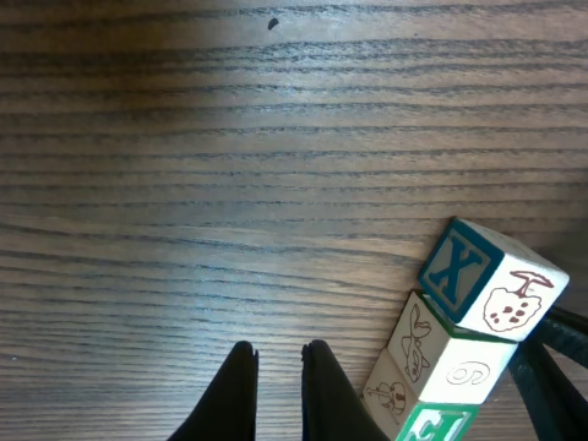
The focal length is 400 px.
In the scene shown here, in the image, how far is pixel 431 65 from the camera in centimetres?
12.8

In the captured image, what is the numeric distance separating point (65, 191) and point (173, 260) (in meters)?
0.041

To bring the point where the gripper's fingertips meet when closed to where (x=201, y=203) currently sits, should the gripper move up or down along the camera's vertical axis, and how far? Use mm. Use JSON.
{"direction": "up", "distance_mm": 40}

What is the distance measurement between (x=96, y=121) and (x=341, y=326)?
0.389 ft

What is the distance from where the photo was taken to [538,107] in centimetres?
14.2

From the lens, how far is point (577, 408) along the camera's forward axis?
15.0 centimetres

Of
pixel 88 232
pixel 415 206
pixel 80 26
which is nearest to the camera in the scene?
pixel 80 26

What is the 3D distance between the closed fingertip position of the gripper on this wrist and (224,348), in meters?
0.070

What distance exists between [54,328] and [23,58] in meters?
0.092

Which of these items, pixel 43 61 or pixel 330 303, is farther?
pixel 330 303

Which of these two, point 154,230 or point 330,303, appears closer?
point 154,230

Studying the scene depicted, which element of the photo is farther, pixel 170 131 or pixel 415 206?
pixel 415 206

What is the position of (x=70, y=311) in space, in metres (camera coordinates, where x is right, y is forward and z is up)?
(-0.080, 0.138, -0.033)

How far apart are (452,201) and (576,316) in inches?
2.43

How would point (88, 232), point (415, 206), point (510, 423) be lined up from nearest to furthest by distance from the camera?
point (88, 232)
point (415, 206)
point (510, 423)

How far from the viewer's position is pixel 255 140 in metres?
0.126

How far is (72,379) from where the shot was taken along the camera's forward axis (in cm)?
15.0

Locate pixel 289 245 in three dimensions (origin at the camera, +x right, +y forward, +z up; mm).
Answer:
(-2, 145, -9)

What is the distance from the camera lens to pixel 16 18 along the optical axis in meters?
0.100

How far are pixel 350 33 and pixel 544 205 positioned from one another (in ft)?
0.341

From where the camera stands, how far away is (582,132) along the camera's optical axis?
0.492ft

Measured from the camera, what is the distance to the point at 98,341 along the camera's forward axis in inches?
5.73

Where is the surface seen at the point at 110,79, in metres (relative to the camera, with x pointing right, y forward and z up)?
(-0.052, 0.110, 0.040)

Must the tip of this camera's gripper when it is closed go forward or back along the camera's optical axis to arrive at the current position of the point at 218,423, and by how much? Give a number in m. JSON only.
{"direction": "back", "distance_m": 0.036}

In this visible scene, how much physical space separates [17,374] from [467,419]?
17.5 cm

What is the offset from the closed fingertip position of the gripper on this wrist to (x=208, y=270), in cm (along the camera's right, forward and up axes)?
(-2.5, 4.7, 1.6)

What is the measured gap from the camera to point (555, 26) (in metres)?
0.131
